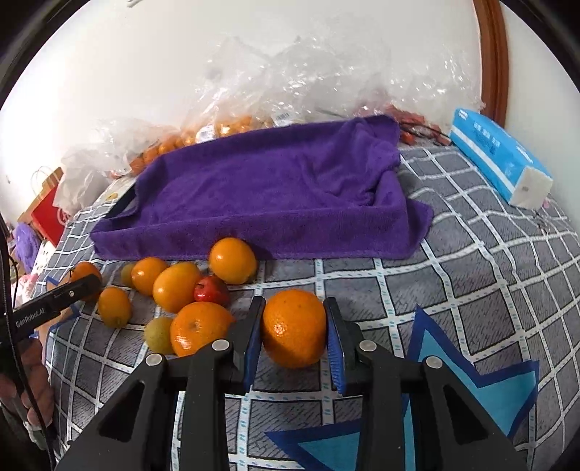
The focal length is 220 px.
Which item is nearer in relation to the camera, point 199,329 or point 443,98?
point 199,329

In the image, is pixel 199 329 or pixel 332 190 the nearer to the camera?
pixel 199 329

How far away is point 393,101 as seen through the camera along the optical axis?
1.040 ft

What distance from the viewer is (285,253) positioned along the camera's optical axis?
16.0 centimetres

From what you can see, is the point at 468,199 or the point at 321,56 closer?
the point at 468,199

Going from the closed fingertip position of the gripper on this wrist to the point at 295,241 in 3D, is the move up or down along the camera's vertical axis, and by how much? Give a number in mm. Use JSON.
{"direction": "up", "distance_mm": 40}

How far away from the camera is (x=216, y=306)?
12.1 cm

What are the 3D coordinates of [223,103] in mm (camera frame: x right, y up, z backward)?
(-137, 277, -353)

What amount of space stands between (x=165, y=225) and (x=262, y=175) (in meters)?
0.133

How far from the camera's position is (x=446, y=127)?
29.8 cm

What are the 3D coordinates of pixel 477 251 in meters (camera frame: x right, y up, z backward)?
(0.135, -0.003, -0.123)

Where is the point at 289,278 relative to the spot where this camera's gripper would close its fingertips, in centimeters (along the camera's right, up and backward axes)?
(-0.4, 1.4, -2.4)

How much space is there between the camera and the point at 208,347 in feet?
0.244

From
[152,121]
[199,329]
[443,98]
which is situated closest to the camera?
[199,329]

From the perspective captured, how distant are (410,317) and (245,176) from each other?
0.757ft

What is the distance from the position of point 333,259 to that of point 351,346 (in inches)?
3.35

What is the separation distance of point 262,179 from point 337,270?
147mm

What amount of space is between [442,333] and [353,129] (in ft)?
0.815

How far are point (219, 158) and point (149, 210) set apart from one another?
13.2 cm

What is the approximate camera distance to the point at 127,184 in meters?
0.365

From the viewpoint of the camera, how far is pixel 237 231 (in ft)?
0.502

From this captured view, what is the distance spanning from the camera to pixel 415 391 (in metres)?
0.060

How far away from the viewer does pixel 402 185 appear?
199 millimetres

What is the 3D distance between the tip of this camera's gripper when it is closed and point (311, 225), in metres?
0.053

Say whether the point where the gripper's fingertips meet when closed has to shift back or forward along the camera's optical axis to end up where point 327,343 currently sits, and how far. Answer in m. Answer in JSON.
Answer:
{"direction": "back", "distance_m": 0.031}

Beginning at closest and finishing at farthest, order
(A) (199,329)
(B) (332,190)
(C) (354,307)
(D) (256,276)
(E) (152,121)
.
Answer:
(A) (199,329) → (C) (354,307) → (D) (256,276) → (B) (332,190) → (E) (152,121)

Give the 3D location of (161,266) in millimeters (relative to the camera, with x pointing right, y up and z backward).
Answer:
(-104, -15, -153)
